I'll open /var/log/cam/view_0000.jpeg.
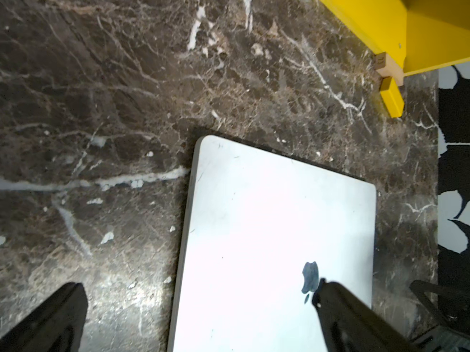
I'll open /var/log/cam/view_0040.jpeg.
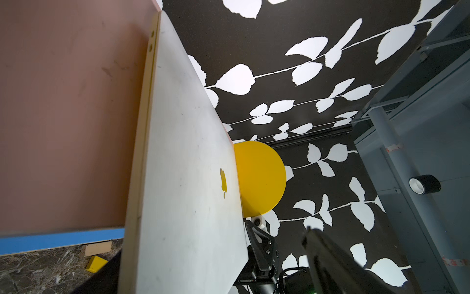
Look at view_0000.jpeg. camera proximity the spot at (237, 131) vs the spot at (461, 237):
The spot at (237, 131)
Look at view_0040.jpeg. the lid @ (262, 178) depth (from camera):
46.0 cm
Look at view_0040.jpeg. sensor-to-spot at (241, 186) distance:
46.5 cm
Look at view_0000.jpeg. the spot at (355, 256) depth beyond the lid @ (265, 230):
11.4 cm
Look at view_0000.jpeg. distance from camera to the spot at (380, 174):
42.2 cm
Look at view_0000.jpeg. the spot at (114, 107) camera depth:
14.2 cm
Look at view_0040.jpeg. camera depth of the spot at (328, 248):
7.5 cm
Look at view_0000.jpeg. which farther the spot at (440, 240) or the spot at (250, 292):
The spot at (440, 240)
